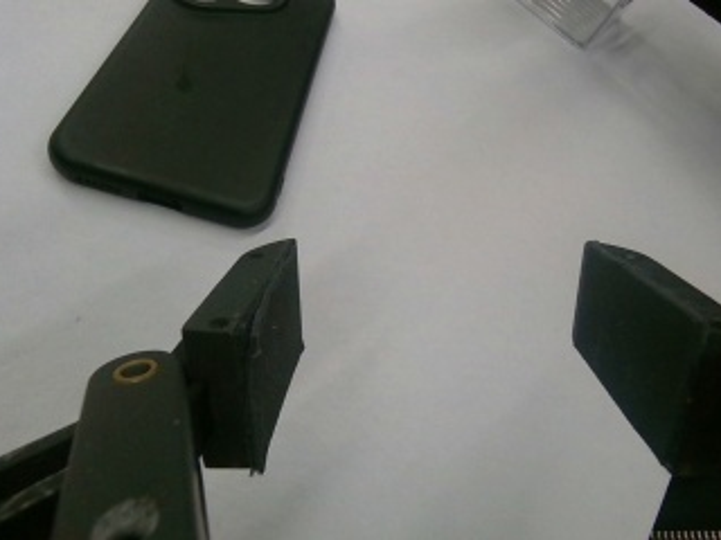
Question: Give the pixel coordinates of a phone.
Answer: (x=194, y=106)

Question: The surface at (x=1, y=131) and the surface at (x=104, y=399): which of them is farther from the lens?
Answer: The surface at (x=1, y=131).

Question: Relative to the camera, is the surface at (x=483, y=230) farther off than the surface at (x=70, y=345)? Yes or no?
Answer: Yes.

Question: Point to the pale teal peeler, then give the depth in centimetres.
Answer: I can't see the pale teal peeler here.

